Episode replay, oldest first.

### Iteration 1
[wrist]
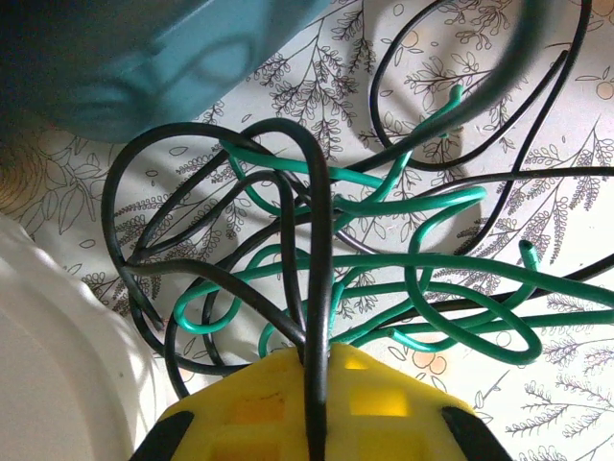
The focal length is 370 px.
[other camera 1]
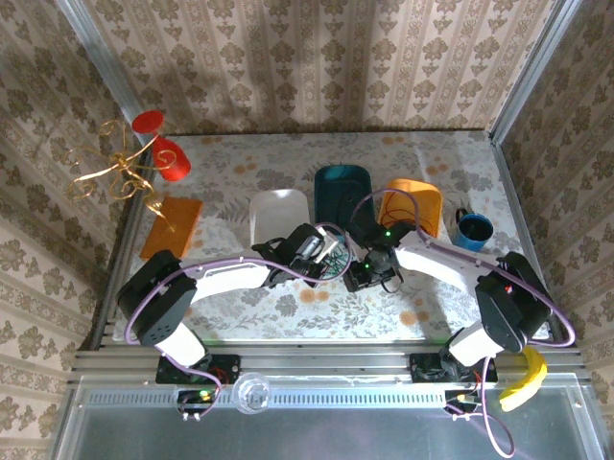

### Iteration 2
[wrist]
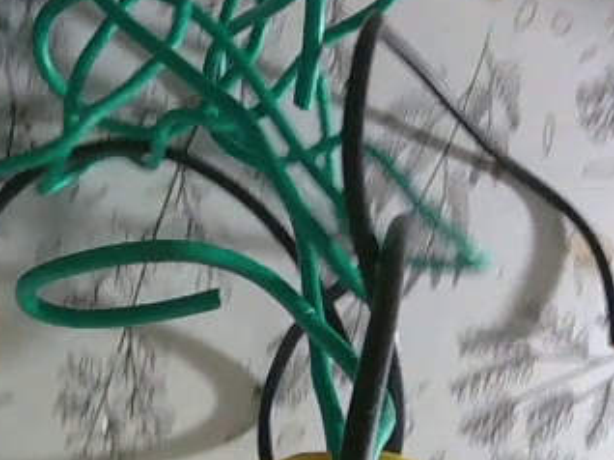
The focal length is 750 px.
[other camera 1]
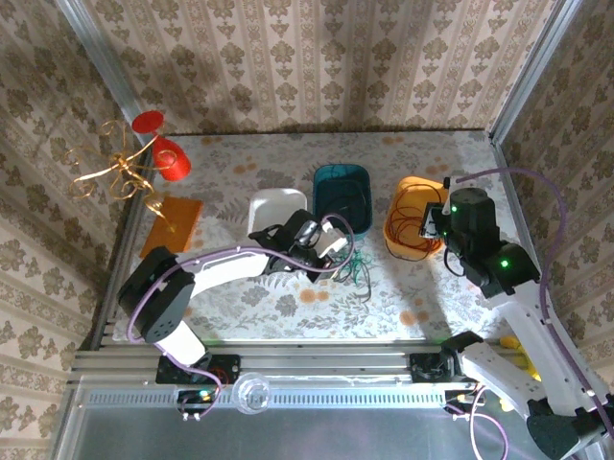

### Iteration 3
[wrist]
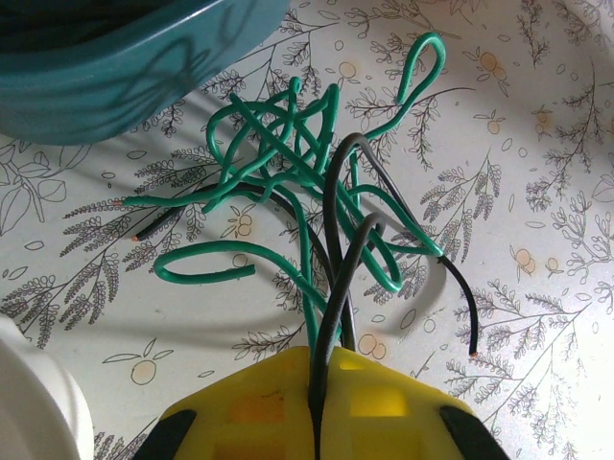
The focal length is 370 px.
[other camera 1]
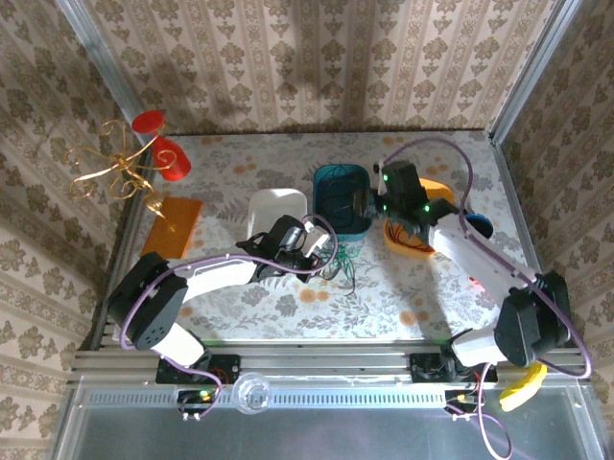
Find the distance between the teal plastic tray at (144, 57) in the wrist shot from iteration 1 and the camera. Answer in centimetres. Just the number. 8.9
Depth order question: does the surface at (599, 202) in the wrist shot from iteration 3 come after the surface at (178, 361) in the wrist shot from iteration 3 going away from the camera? yes
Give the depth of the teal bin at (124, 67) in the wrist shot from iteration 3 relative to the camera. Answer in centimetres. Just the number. 9.4
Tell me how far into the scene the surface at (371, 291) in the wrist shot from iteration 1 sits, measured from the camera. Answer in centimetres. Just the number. 13.7
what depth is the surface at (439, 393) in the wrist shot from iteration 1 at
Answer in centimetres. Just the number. 6.8
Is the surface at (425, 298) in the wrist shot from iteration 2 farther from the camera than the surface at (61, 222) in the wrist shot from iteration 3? yes
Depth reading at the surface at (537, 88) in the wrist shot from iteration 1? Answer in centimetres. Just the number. 15.9
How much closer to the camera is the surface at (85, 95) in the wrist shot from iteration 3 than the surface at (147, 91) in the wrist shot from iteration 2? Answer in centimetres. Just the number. 7.2
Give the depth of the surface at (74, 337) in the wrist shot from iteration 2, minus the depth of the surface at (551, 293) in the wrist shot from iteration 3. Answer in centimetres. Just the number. -3.9
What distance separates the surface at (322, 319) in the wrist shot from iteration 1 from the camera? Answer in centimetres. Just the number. 6.1
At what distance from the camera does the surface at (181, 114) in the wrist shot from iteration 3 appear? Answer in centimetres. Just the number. 15.4
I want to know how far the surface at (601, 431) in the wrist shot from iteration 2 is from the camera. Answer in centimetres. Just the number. 18.5
